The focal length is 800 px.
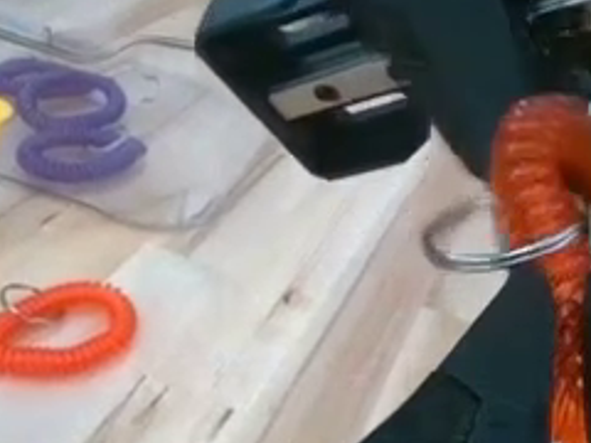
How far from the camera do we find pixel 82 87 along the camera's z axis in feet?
1.605

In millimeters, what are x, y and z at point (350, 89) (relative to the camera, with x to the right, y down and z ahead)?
(13, -31, 188)

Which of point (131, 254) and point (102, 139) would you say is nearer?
point (131, 254)

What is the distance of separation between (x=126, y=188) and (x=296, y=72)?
26.6cm

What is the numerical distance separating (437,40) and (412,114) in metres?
0.057

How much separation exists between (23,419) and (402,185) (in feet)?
0.796

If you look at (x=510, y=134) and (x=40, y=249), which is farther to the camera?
(x=40, y=249)

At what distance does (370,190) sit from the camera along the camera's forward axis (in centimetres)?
47.0

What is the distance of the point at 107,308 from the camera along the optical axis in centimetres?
36.4

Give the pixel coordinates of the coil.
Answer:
(565,399)

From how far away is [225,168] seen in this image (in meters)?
0.468

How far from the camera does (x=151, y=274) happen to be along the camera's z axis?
0.390 meters

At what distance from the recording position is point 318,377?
0.351 metres

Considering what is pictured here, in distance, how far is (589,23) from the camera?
0.518 ft

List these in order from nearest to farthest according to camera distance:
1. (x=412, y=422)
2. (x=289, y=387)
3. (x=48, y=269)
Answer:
(x=412, y=422) < (x=289, y=387) < (x=48, y=269)

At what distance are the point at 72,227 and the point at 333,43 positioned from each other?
25.7 cm

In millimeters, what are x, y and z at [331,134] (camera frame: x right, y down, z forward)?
(10, -22, 207)

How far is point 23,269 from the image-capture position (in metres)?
0.382
